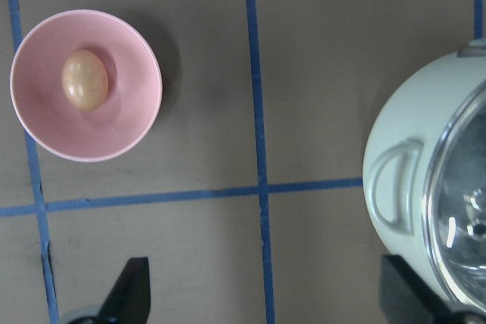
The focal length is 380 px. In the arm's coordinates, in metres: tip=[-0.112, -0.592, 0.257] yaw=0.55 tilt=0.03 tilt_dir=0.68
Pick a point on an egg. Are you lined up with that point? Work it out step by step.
Egg: at (84, 74)
Going straight down, the gripper lands at: (238, 158)
Offset right in the picture: about -0.149 m
Offset up in the picture: about 0.091 m
Picture right, in the arm's axes = (cos(yaw), sin(yaw)) = (cos(0.55), sin(0.55)) = (0.853, 0.523)
Picture up, in the arm's axes = (-sin(yaw), cos(yaw)) = (-0.523, 0.853)
Move = offset right * picture right + offset up * picture up = -0.149 * (0.853, 0.523) + 0.091 * (-0.523, 0.853) = (-0.175, 0.000) m
New position = tip + move = (-0.112, -0.592) + (-0.175, 0.000) = (-0.287, -0.592) m
Distance to move = sqrt((-0.175)^2 + 0.000^2) = 0.175 m
Lined up (within 0.02 m)? 0.175 >= 0.02, so no
